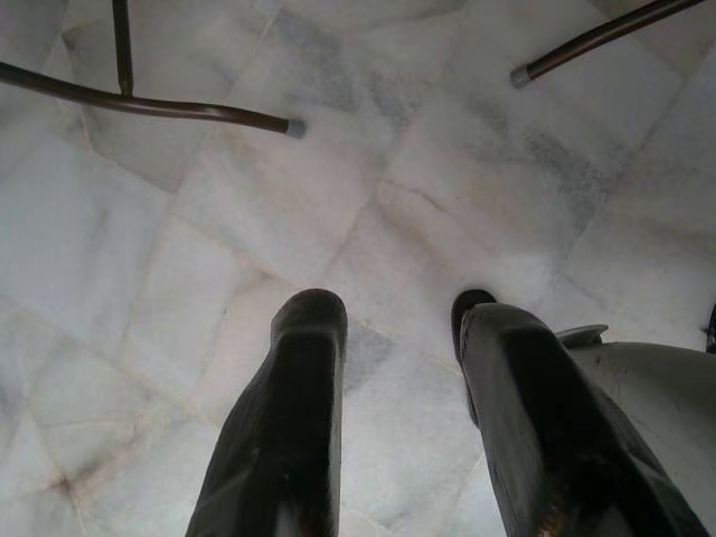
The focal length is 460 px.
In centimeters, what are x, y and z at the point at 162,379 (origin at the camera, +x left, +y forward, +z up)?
(30.2, 68.9, -17.4)

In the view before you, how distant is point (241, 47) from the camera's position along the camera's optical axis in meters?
0.68

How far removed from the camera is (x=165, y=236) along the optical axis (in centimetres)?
69.2

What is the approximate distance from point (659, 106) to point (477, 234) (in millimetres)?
287

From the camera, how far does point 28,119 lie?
0.74 m

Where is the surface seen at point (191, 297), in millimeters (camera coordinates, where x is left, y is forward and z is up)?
(255, 684, -48)

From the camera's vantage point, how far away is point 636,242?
0.60 meters

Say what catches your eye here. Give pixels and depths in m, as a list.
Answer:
- white tiled floor (370, 147): 0.646 m

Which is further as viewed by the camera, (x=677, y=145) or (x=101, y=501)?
(x=101, y=501)

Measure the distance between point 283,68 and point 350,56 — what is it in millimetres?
100

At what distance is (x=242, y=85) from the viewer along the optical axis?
67.5 cm

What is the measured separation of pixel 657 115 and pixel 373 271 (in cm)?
42.8

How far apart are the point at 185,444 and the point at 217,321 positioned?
0.19 m

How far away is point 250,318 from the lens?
0.67 m

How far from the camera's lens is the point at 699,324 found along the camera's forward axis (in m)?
0.59

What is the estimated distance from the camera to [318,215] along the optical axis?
25.80 inches
